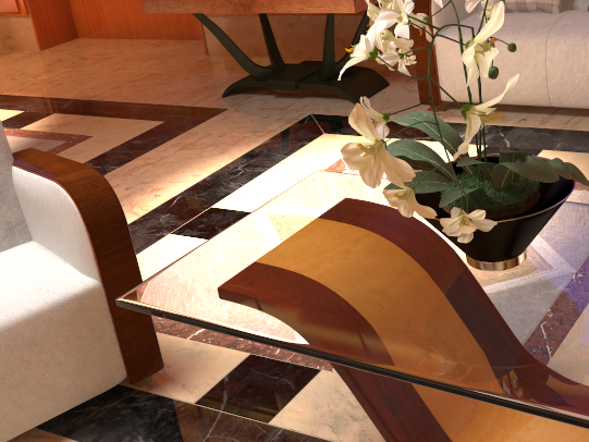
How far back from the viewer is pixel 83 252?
247 cm

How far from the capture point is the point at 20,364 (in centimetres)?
239

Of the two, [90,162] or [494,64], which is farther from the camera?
[90,162]

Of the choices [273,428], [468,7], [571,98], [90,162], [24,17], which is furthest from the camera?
[24,17]

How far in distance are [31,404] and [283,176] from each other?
170cm

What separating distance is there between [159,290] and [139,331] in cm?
55

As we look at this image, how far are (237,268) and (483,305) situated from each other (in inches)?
22.5

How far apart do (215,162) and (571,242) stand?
2.45 m

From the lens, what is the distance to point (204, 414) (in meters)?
2.49

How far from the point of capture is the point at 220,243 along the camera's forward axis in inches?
87.5

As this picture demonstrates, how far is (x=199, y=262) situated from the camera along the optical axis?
215 cm

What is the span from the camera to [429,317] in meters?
1.77

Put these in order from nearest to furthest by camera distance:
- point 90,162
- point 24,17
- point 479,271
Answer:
point 479,271, point 90,162, point 24,17

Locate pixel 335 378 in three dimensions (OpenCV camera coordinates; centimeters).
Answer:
(11, 41, 253)

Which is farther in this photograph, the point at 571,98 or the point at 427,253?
the point at 571,98

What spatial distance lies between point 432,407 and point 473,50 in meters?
0.78

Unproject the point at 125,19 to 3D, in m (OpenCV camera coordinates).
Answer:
(-1.16, -1.40, 6.75)

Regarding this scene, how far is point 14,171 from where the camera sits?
271 cm

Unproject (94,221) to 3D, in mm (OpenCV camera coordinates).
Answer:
(-490, 0, 2433)

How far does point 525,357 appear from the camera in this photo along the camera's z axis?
160 cm

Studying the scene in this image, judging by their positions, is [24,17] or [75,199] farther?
[24,17]

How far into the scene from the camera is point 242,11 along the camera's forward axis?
177 inches

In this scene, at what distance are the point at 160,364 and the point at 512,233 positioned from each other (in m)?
1.21
